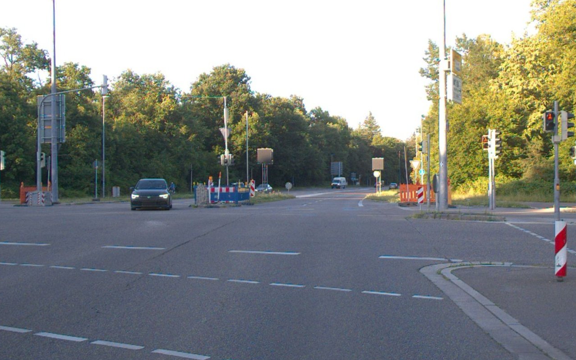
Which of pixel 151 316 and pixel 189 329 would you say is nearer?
pixel 189 329

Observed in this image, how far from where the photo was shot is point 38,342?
22.2 ft

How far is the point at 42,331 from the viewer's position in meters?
7.25

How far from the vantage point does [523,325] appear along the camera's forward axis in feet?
24.1

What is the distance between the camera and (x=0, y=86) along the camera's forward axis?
78961 millimetres

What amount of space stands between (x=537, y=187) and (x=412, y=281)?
41.0m

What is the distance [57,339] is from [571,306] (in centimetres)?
556

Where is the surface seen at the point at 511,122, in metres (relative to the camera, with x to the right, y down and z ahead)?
(18.64, -4.59, 59.69)

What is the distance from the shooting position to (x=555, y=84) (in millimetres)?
56268

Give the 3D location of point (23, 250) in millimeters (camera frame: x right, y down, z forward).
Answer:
(-5403, 1376, 15306)

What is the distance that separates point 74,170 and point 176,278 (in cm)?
6890

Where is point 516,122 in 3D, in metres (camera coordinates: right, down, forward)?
(19.19, -4.63, 60.15)

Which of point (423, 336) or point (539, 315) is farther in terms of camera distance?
point (539, 315)

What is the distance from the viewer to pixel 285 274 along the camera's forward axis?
35.7ft

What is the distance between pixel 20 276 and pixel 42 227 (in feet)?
37.1

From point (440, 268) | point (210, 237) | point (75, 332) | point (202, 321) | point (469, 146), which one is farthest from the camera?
point (469, 146)

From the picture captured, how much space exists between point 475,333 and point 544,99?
61.5 metres

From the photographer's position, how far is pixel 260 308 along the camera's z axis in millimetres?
8293

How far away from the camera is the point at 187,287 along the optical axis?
32.5 feet

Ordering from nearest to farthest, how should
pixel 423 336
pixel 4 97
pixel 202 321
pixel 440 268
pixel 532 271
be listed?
pixel 423 336 < pixel 202 321 < pixel 532 271 < pixel 440 268 < pixel 4 97

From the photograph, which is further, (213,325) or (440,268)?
(440,268)

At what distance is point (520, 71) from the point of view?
208 ft

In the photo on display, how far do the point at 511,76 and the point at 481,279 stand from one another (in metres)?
57.9
